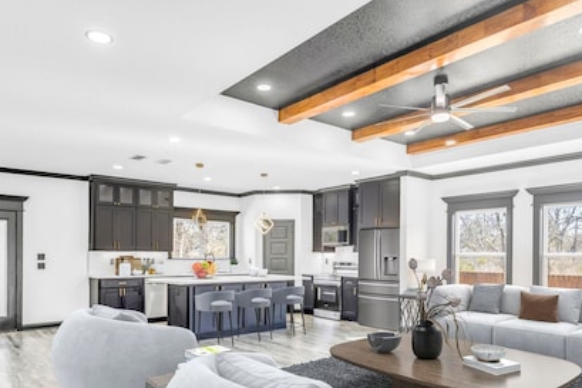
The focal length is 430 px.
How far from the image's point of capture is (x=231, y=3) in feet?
7.56

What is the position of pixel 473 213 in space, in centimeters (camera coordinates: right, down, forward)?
(290, 34, 692)

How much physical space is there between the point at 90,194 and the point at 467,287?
6.24 m

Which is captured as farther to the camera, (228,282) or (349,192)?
(349,192)

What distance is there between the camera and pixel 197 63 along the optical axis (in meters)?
2.98

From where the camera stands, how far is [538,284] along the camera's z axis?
233 inches

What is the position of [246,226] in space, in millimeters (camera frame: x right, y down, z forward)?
(-967, 737, 9321)

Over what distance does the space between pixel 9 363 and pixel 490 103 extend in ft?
18.9

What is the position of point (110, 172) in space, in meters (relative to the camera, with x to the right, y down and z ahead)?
(-3.00, -0.33, 7.12)

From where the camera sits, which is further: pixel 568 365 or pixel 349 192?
pixel 349 192

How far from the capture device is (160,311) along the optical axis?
7.65m

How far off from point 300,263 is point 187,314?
3.24 metres

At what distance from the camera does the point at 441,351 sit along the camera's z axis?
3700 millimetres

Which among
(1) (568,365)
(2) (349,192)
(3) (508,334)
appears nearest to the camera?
(1) (568,365)

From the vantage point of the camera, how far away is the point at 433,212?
7.38 metres

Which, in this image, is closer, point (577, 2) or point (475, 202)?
point (577, 2)

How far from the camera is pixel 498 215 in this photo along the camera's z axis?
660 centimetres

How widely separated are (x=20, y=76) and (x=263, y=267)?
642 cm

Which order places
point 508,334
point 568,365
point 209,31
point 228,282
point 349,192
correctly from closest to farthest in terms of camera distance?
point 209,31, point 568,365, point 508,334, point 228,282, point 349,192

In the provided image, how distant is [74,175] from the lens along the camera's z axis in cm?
725

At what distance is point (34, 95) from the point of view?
3565 mm

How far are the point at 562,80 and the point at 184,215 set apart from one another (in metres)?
6.85

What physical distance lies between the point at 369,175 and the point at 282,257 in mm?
2700
